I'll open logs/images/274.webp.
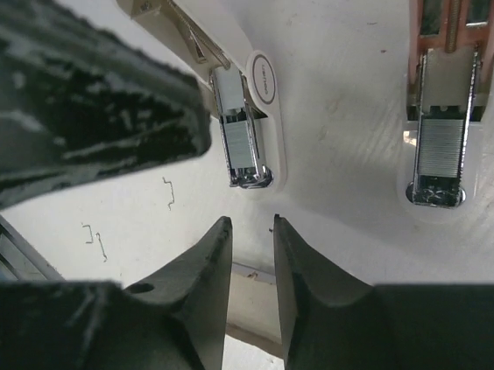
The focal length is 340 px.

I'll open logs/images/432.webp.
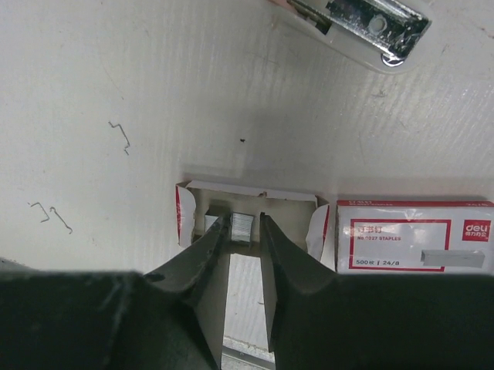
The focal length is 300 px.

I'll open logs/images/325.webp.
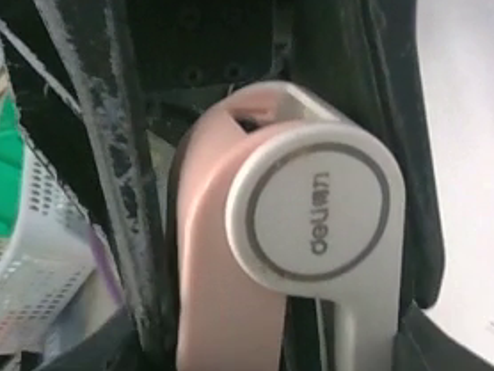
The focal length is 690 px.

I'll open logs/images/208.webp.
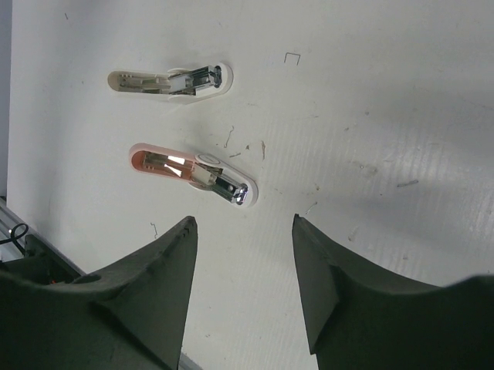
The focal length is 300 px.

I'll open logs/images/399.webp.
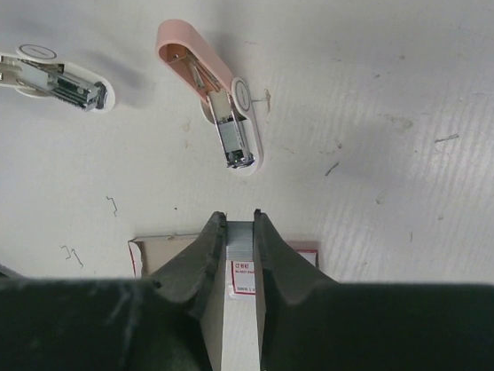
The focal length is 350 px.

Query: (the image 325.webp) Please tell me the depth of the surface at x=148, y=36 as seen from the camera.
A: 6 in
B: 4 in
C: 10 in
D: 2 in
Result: A
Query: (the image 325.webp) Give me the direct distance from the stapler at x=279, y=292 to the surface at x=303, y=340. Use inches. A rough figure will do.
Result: 1 in
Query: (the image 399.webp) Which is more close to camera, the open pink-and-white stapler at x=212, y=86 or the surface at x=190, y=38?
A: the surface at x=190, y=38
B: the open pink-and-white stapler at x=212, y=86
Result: A
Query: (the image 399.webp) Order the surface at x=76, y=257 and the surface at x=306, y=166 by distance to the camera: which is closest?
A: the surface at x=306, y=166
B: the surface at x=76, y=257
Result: A
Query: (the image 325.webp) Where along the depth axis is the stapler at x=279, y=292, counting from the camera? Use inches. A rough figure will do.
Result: 4 in
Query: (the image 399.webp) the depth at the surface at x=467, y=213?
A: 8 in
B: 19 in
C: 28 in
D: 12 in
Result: A
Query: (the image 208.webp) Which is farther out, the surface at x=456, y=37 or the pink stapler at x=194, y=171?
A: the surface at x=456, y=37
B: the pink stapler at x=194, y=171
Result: B
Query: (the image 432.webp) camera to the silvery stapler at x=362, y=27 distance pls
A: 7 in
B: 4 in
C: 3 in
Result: B
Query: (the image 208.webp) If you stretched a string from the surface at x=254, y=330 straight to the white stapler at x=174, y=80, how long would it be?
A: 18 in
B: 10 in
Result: B
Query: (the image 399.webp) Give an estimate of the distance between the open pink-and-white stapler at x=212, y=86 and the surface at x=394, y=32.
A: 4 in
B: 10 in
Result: A
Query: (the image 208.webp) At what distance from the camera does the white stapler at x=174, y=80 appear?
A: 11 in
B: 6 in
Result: A
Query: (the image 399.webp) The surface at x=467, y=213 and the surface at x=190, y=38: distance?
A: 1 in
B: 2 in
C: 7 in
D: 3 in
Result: C
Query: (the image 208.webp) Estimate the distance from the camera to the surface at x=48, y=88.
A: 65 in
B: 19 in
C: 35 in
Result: B
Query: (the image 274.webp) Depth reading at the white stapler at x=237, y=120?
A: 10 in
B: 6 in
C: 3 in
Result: B
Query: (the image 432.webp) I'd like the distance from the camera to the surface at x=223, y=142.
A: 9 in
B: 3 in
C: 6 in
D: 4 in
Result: C
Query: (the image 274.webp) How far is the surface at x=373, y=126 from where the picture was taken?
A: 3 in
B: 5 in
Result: B
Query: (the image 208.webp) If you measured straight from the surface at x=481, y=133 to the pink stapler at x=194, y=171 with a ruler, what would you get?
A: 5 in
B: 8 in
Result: B
